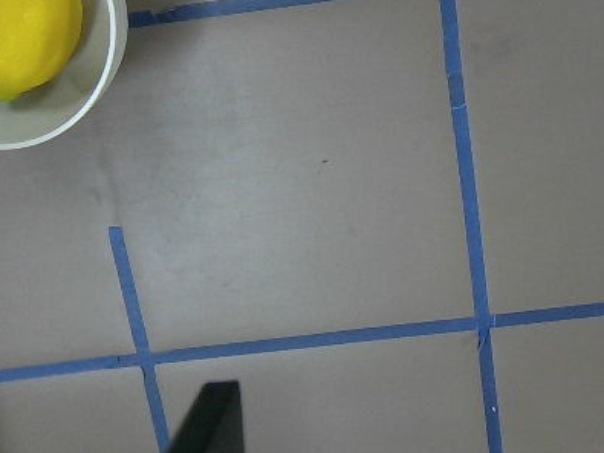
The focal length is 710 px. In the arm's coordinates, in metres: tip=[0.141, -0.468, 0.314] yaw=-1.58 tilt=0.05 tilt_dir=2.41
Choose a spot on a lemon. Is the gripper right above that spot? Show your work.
Lemon: pixel (19, 9)
Going straight down, the gripper lands at: (436, 151)
Error right in the image ≈ -0.234 m
Error up in the image ≈ 0.098 m
Image right, in the arm's axes = (cos(yaw), sin(yaw)) = (cos(-1.58), sin(-1.58)) = (-0.009, -1.000)
Image up, in the arm's axes = (-sin(yaw), cos(yaw)) = (1.000, -0.009)
Move = error right × image right + error up × image up = -0.234 × (-0.009, -1.000) + 0.098 × (1.000, -0.009) = (0.100, 0.233) m
New position = tip + move = (0.141, -0.468) + (0.100, 0.233) = (0.241, -0.235) m
Distance to move = √(0.100² + 0.233²) = 0.254 m
Lined up (within 0.02 m)? 0.254 ≥ 0.02, so no
